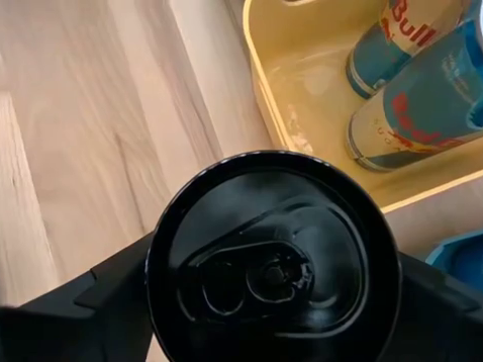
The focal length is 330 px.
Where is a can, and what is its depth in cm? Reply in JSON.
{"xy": [469, 87], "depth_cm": 12.3}
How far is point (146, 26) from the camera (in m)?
0.262
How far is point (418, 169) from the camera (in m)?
0.237
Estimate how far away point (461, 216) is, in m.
0.237
